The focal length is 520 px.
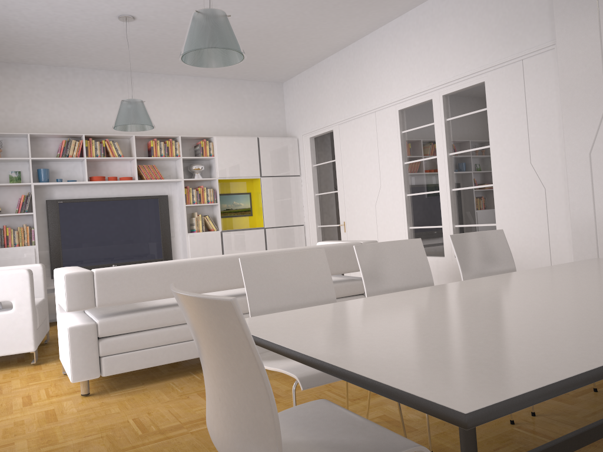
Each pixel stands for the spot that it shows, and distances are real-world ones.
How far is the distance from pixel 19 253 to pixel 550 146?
20.6ft

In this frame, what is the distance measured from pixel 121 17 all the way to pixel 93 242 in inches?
123

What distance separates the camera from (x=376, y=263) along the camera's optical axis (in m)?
2.83

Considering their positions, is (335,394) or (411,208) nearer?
(335,394)

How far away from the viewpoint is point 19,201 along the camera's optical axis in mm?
6750

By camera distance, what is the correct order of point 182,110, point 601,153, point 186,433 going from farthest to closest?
point 182,110 > point 601,153 > point 186,433

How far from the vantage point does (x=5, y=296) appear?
4432mm

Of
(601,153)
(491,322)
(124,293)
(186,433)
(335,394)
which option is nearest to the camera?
(491,322)

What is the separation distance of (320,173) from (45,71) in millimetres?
4359

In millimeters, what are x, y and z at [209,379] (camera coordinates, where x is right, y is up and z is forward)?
(-254, -454, 1439)

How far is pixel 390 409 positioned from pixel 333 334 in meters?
1.51

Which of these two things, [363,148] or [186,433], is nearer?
[186,433]

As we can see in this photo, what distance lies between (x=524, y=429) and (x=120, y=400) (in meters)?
2.43

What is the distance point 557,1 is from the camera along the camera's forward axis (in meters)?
4.47

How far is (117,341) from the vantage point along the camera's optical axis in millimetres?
3590

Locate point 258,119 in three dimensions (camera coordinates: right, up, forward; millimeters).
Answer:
(-725, 1619, 8863)

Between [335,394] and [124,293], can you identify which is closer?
[335,394]

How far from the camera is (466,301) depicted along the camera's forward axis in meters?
2.01

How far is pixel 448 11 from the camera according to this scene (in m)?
5.76

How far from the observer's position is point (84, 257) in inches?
285

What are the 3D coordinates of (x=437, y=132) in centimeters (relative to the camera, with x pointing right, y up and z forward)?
(157, 95, 600)

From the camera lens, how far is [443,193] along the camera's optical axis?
19.6ft

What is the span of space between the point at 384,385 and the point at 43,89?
7499 mm
